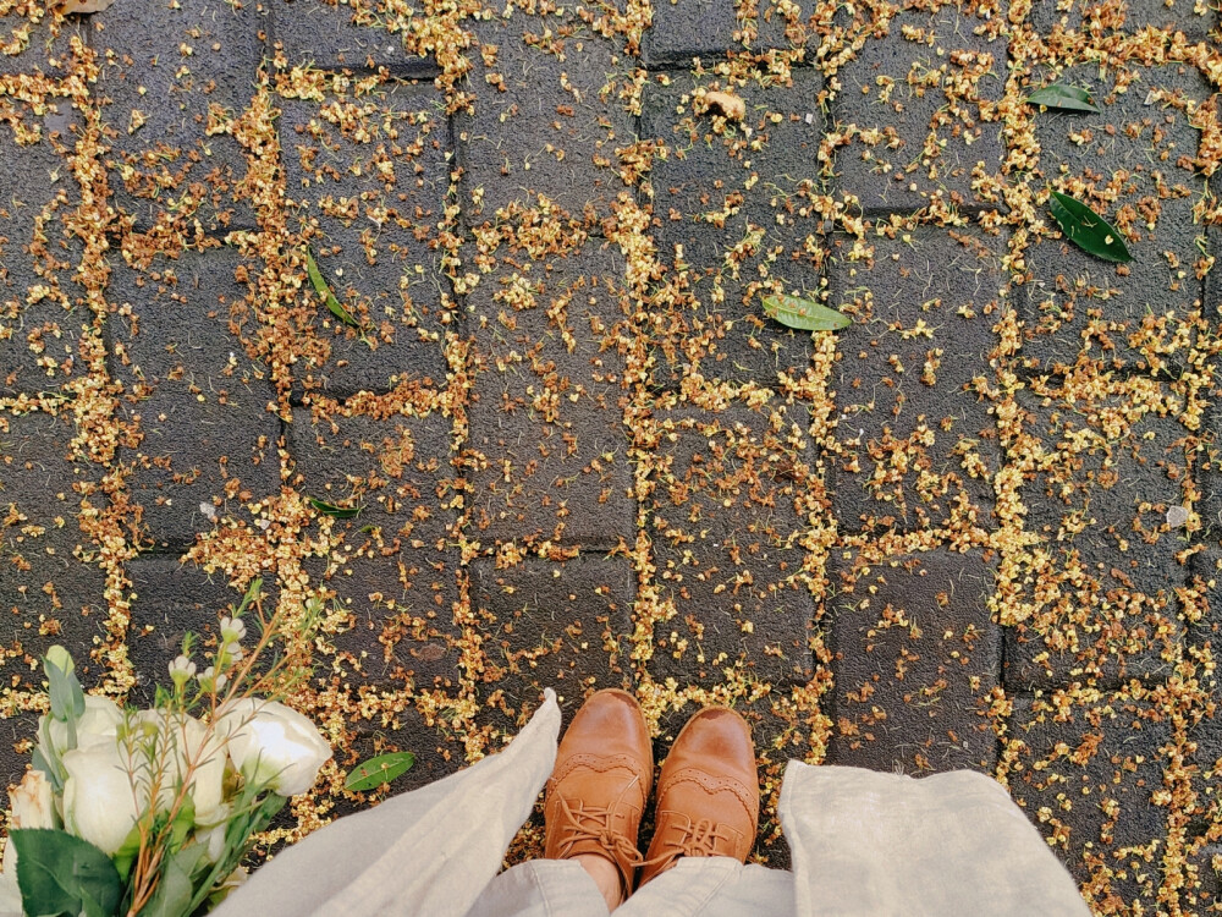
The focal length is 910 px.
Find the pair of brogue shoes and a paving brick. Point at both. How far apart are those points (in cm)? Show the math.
Pair of brogue shoes: at (625, 788), depth: about 69.5 cm
Paving brick: at (372, 232), depth: about 69.4 cm
Gap in the image plane: about 46.7 cm
Depth gap = 69.5 - 69.4 = 0.1 cm
Straight-line distance = sqrt(gap in the image plane^2 + depth gap^2) = sqrt(46.7^2 + 0.1^2) = 46.7 cm
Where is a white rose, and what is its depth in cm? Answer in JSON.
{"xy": [100, 796], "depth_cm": 41.6}
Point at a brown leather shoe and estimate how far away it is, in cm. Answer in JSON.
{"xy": [600, 785], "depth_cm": 69.6}
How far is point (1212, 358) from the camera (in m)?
0.688
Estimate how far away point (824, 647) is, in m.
0.698
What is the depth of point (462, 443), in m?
0.696
